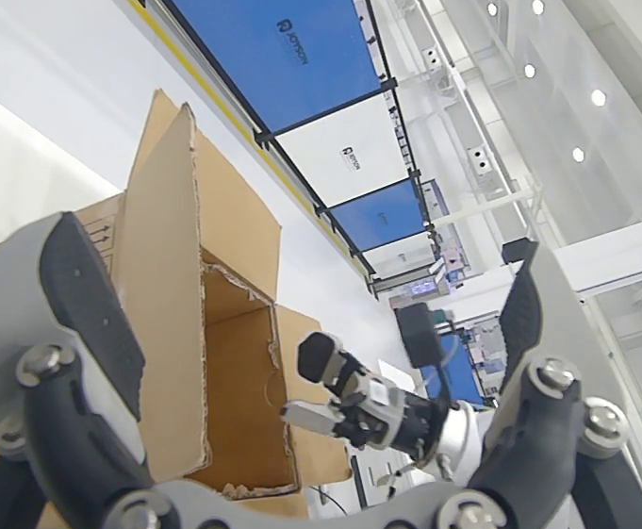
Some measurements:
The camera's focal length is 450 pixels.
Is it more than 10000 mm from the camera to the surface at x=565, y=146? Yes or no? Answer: no
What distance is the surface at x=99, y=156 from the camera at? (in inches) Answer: It's roughly 63 in from the lens.
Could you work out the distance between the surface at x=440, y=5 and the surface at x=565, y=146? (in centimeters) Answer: Somewhere around 322 cm.
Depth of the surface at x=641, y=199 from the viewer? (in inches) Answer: Looks like 231 in.
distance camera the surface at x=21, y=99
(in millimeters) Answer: 1302 mm, roughly.
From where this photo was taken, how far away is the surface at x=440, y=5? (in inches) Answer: I'd estimate 294 in.
